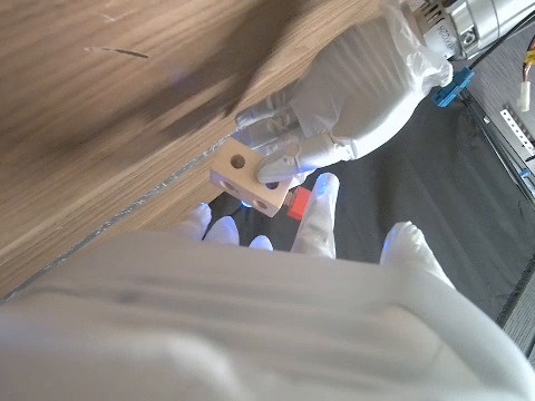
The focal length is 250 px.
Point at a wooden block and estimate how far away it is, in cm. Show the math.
Position in the image: (233, 172)
Edge pixels: (216, 157), (284, 197)
Size in the image = √((284 − 216)² + (197 − 157)²) = 79 px
Actual size ≈ 5.8 cm
Distance from the camera = focal length × actual size / size in the image = 250 × 5.8 / 79 = 18.4 cm
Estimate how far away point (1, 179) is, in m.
0.152
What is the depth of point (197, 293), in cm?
6.2
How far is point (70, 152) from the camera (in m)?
0.174
